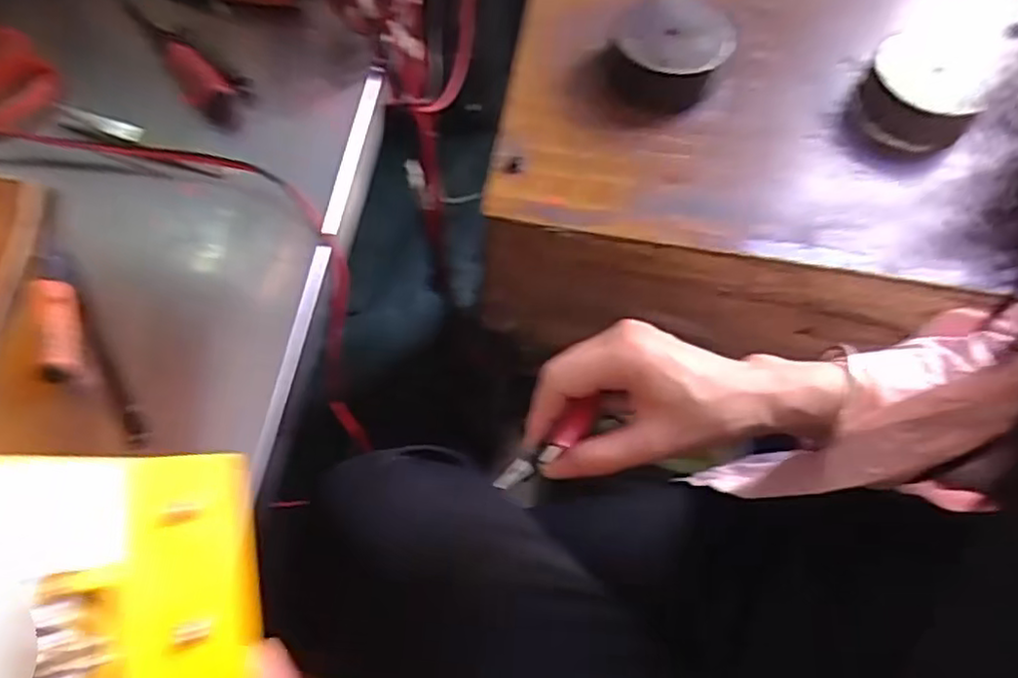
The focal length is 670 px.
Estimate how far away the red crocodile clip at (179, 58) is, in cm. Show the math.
Edges: (122, 0), (250, 102)
Real size ≈ 10.0 cm
Apparent size = √((250 − 122)² + (102 − 0)²) = 164 px
Distance = focal length × real size ÷ apparent size = 670 × 10.0 ÷ 164 = 40.9 cm
